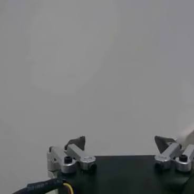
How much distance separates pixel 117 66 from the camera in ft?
1.901

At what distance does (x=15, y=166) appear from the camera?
1.926ft

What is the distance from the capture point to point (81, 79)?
58.9cm

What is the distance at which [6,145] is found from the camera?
1.941 feet

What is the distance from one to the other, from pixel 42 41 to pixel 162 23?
410 millimetres

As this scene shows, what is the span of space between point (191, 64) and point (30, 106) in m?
0.558

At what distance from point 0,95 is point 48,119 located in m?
0.178

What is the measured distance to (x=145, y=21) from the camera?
1.901ft

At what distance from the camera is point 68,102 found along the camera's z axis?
588 mm

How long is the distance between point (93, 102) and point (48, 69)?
0.613 feet

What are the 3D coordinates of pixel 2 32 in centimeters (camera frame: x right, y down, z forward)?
(-31.4, -21.4, 60.4)

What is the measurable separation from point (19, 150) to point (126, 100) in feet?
1.289

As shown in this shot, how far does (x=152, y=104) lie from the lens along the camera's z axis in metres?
0.576

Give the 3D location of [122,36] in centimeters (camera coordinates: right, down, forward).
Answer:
(9.0, -20.5, 58.5)

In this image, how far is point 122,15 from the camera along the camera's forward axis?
0.590 m

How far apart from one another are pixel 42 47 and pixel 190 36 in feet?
1.653

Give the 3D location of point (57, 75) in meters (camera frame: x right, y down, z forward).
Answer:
(-0.132, -0.071, 0.594)

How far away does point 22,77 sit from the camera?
1.960 ft
